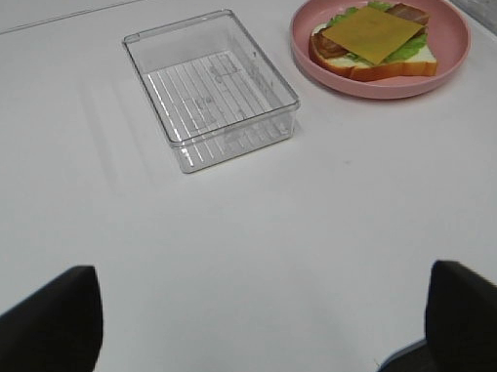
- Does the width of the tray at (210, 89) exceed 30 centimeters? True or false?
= false
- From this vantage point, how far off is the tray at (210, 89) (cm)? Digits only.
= 55.5
